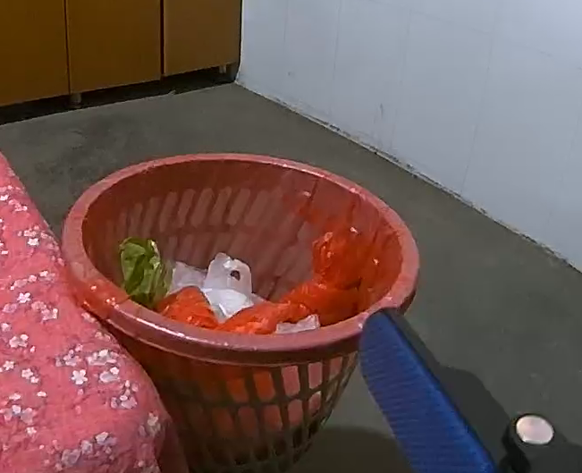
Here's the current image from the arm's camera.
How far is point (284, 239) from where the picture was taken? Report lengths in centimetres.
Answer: The depth of point (284, 239) is 56.9 cm.
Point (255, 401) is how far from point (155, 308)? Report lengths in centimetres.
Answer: Point (155, 308) and point (255, 401) sit about 12.3 cm from each other.
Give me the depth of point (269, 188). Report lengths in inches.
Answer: The range from the camera to point (269, 188) is 21.8 in.
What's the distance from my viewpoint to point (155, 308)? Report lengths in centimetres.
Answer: Relative to the camera, point (155, 308) sits at a depth of 44.1 cm.
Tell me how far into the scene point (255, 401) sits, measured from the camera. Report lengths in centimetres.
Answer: Point (255, 401) has a depth from the camera of 37.7 cm.
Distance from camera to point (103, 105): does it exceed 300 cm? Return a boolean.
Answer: False
